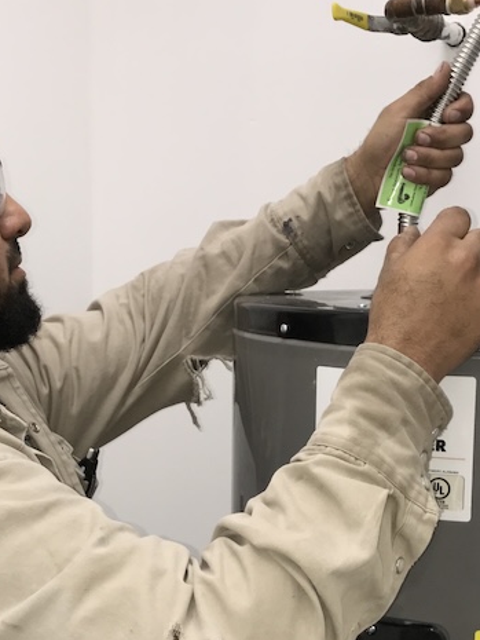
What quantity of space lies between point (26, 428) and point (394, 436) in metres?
0.38

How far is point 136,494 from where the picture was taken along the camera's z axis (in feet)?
5.36

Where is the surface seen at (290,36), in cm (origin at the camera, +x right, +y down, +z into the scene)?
(6, -35, 143)

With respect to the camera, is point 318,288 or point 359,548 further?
point 318,288

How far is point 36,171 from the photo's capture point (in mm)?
1549

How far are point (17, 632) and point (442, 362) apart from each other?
0.32 m

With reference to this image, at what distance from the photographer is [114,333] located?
3.98 ft

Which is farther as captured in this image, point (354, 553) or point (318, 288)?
point (318, 288)

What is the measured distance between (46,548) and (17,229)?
346 millimetres

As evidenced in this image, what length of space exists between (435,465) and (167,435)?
0.87 metres

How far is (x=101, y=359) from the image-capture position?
121cm

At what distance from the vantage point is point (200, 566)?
2.47 feet

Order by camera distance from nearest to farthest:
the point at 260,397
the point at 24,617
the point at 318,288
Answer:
the point at 24,617 < the point at 260,397 < the point at 318,288

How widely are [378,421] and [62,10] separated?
40.5 inches

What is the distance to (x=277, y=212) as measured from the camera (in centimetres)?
113

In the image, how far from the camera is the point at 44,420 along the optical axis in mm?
1149

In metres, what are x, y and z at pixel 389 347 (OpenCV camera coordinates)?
(0.10, 0.02, 0.74)

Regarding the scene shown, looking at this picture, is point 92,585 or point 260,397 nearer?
point 92,585

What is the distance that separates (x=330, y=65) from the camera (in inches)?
54.9

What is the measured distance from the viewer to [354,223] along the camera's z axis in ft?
3.66

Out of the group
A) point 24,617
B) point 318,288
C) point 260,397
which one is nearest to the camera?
point 24,617

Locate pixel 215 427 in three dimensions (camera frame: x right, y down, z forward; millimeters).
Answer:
(-34, 147, 1537)
